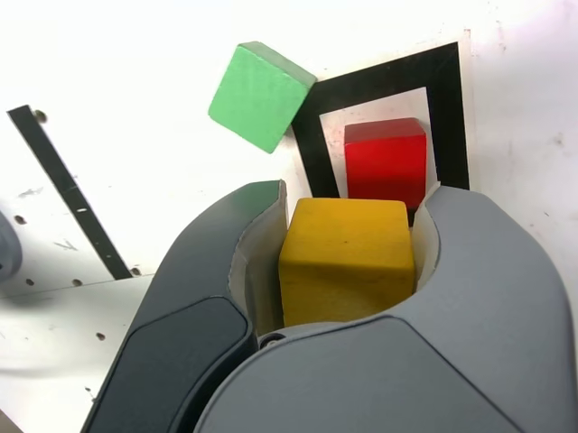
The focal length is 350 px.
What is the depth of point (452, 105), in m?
0.20
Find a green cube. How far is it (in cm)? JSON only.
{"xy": [264, 89], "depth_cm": 17.1}
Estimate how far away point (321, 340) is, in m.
0.06
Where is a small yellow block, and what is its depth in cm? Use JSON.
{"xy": [346, 261], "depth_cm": 10.5}
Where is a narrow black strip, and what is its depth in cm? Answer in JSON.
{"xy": [23, 117], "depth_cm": 24.4}
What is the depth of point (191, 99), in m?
0.22
